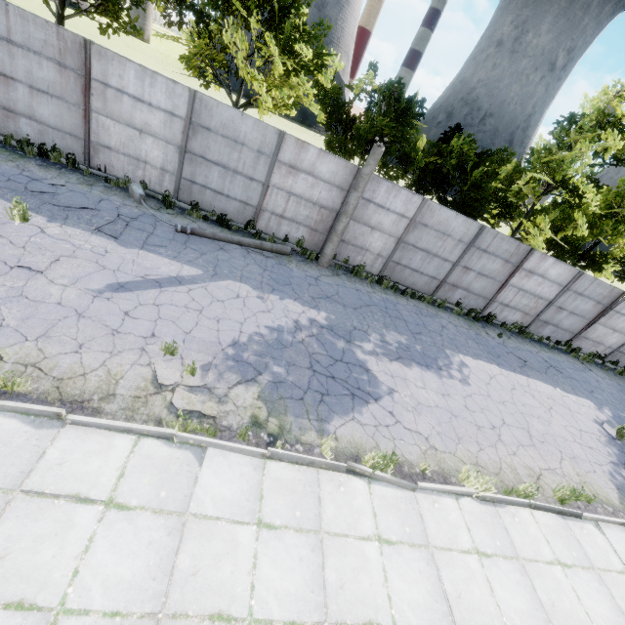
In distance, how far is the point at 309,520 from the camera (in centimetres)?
481

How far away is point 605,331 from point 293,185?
17.7 m

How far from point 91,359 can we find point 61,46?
33.3ft

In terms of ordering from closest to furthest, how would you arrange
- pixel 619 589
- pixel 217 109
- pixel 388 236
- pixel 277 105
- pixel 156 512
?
pixel 156 512 → pixel 619 589 → pixel 217 109 → pixel 388 236 → pixel 277 105

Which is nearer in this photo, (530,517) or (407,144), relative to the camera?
(530,517)

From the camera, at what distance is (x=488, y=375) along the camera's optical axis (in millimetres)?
10922

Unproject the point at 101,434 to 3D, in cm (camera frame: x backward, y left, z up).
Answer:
(-460, 311, -179)

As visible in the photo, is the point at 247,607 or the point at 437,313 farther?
the point at 437,313

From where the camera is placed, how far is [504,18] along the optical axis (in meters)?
65.6

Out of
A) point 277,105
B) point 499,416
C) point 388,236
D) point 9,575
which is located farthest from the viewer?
point 277,105

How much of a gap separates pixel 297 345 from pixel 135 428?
412 cm

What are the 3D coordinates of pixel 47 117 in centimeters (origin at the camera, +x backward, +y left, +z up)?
(-1025, 870, 639)

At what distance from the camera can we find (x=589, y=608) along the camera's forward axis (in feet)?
18.1

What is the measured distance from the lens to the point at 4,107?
10.1 metres

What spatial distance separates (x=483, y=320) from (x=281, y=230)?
10388 millimetres

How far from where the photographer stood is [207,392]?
588 centimetres

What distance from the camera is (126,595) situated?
345 cm

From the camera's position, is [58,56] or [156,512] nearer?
[156,512]

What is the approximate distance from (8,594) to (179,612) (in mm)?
1689

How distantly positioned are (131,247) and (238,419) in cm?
584

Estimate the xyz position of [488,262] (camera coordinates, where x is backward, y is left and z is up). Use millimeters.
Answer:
(-14023, -7910, 2257)

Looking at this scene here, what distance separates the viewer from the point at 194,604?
3.60 metres

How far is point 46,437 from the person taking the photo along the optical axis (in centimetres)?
430
